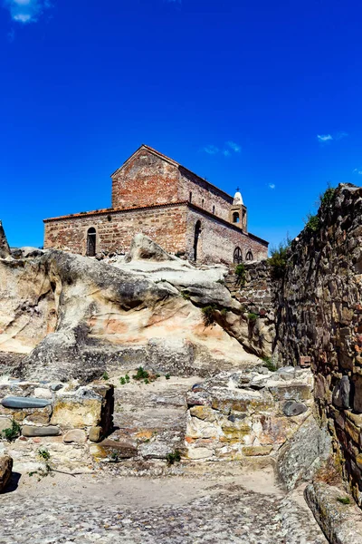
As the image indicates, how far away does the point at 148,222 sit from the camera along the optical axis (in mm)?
27234

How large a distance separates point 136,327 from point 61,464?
7111mm

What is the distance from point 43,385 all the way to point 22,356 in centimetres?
783

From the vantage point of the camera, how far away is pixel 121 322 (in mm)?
12328

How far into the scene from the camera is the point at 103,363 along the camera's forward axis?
37.5ft

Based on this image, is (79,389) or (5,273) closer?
(79,389)

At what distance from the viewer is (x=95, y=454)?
544cm

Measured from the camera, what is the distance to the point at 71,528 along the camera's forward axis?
3.73 meters

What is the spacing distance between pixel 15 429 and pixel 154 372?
5970mm

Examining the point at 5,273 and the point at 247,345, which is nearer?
the point at 247,345

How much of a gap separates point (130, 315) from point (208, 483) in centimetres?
775

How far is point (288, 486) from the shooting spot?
15.3 ft

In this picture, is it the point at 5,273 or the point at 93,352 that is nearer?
the point at 93,352

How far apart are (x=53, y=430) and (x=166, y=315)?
23.9ft

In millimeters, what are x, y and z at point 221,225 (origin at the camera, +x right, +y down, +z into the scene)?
(2597, -3005, 29844)

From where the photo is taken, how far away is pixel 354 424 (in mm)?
4129

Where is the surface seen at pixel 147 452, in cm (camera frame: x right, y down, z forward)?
(-41, 218, 558)

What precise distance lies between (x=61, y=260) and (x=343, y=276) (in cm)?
994

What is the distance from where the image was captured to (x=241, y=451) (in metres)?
5.45

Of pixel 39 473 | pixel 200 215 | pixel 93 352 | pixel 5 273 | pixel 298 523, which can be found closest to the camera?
pixel 298 523

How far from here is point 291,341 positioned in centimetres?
849

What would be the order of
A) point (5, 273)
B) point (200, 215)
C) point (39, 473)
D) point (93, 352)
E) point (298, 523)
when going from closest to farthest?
point (298, 523), point (39, 473), point (93, 352), point (5, 273), point (200, 215)

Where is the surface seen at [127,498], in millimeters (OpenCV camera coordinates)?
(-533, 2234, 4578)
